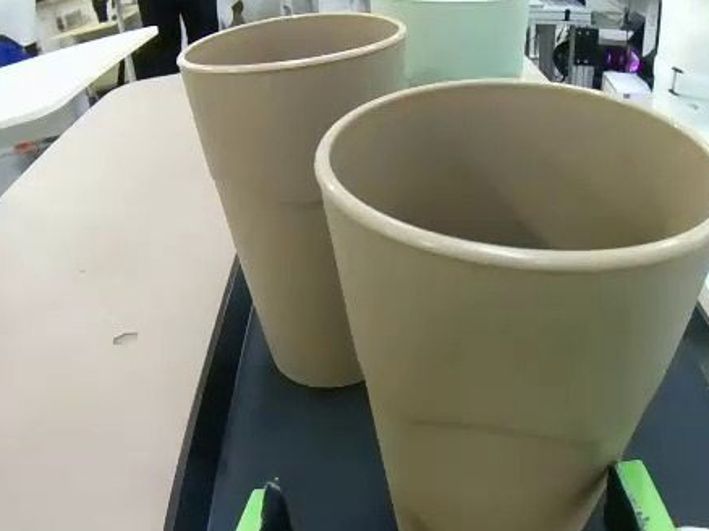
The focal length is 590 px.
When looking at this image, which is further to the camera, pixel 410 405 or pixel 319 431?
pixel 319 431

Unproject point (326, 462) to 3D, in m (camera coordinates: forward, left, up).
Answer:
(0.244, 0.013, -0.085)

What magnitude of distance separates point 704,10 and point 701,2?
10 millimetres

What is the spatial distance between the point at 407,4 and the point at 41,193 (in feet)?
1.396

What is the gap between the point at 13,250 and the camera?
0.435 metres

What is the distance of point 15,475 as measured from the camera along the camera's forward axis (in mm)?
249

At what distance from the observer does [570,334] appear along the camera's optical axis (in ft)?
0.292

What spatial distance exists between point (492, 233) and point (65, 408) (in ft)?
0.803

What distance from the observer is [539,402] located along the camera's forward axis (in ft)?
0.328

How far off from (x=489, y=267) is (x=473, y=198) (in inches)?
3.11

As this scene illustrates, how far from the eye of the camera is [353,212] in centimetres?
9.9

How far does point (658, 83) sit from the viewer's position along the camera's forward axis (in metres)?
0.625

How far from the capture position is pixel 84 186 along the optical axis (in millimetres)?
516

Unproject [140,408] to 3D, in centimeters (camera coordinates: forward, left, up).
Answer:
(28.1, 11.1, -7.1)

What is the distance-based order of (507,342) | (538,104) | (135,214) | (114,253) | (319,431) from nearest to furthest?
(507,342), (538,104), (319,431), (114,253), (135,214)

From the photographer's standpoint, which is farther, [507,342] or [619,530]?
[619,530]

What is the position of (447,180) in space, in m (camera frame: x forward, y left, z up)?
(0.157, -0.025, 0.023)

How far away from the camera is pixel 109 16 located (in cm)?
355.0

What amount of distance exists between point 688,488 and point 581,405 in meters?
0.160

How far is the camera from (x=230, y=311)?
1.029 feet

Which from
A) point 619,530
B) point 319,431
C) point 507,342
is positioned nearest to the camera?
point 507,342

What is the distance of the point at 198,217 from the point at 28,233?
0.547 feet

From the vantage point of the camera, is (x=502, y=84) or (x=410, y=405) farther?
(x=502, y=84)
